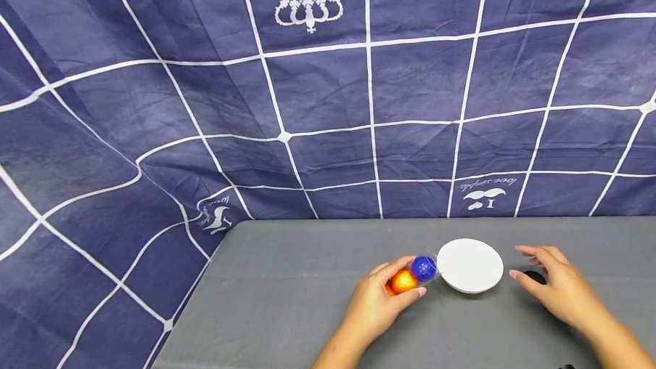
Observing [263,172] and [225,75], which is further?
[263,172]

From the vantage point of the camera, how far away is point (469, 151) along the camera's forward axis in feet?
1.885

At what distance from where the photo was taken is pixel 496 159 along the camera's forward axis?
592 mm

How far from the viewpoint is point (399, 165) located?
63.5 centimetres

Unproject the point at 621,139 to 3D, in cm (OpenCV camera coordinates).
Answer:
(51.0, -8.4, 50.5)

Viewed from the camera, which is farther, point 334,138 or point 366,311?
point 334,138

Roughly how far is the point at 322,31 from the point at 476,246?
0.464 m

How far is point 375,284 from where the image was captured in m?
0.491

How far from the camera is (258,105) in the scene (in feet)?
1.752

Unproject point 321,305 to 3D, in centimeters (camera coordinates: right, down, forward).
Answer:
(-0.9, 23.7, 62.2)

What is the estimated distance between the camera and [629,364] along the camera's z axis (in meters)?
0.351

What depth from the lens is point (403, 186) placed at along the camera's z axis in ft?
2.228

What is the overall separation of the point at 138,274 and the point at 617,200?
2.885ft

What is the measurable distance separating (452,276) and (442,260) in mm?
33

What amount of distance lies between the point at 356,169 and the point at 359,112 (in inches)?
5.88

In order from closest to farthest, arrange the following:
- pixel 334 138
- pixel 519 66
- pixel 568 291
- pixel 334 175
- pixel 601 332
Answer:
pixel 601 332 < pixel 568 291 < pixel 519 66 < pixel 334 138 < pixel 334 175

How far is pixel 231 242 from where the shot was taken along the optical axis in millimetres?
798

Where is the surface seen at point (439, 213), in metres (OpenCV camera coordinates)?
(0.250, 0.072, 0.727)

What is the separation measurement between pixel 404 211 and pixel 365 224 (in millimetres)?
96

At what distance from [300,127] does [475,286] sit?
41.8 centimetres

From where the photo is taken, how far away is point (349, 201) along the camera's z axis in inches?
28.90

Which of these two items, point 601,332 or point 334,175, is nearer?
point 601,332

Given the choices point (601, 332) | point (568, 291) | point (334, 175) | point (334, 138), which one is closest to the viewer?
point (601, 332)
